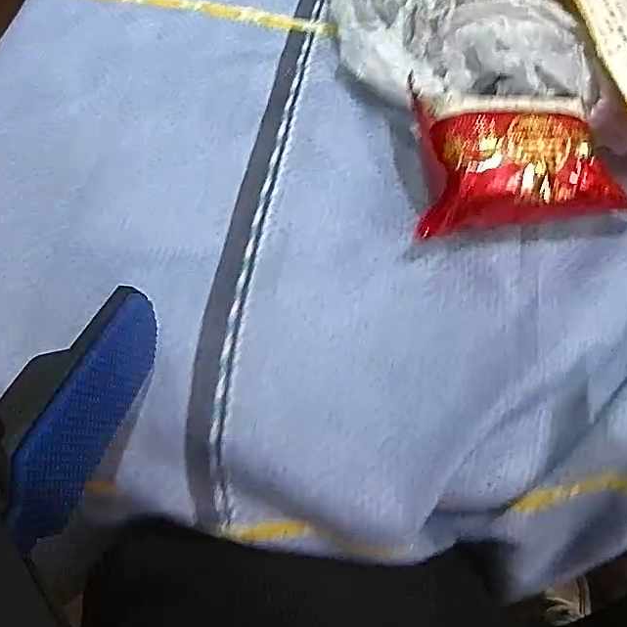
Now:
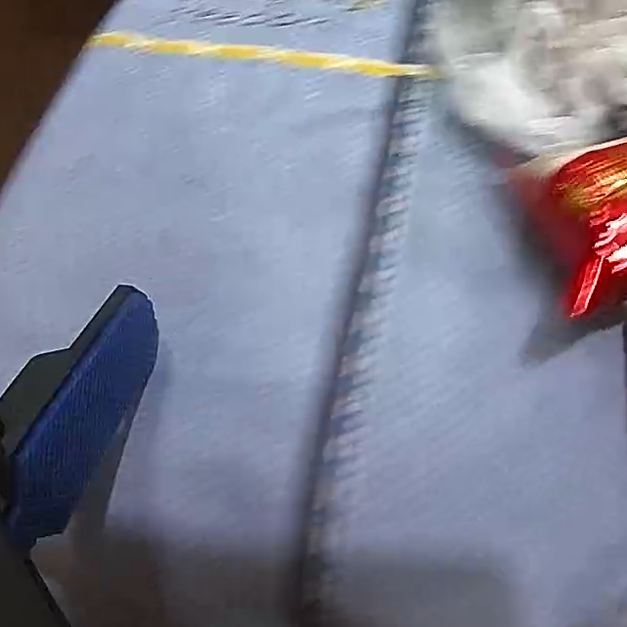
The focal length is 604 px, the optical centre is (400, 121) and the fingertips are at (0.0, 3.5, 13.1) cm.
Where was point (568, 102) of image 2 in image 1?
[443, 66]
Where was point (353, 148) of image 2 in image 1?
[259, 84]
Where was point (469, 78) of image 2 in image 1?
[358, 40]
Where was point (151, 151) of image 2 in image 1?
[84, 81]
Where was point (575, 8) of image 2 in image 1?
out of view
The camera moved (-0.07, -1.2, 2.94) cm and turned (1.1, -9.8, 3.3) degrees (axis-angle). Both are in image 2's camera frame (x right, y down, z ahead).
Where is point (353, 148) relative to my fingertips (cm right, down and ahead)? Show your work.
In image 1: (259, 84)
Lens distortion: small
Corrected for the turn = (259, 84) rotated by (-1.1, 9.8, -3.3) degrees = (363, 101)
Shift in y = 101 - 148 = -47 px
Pixels from centre = 101 - 121 = -20 px
Depth = (focal length · move down - pixels from centre · move ahead) / shift = (604 · (-1.2) - (-20) · 2.94) / (-47) = (-724.8 - (-58.8)) / (-47) = -666 / (-47) = 14.2 cm
Right of the camera = (x - centre x) · depth / focal length = (353 - 400) · 14.2 / 604 = -1.1 cm
Down from the camera = (y - centre y) · depth / focal length = (148 - 121) · 14.2 / 604 = 0.6 cm
From the fingertips = (right, down, depth) - fingertips = (-1.1, 0.6, 14.2) - (0.0, 3.5, 13.1) = (-1.1, -2.9, 1.1) cm
Between the fingers? no
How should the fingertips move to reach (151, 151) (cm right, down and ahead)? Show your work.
In image 1: (84, 81)
Lens distortion: too large to triangulate
Depth by eye ≈ 14.3 cm
Right of the camera ≈ -6.3 cm
Down from the camera ≈ 0.8 cm
From the fingertips = (right, down, depth) - fingertips = (-6.3, 0.8, 14.3) - (0.0, 3.5, 13.1) = (-6.3, -2.7, 1.2) cm
Between the fingers? no
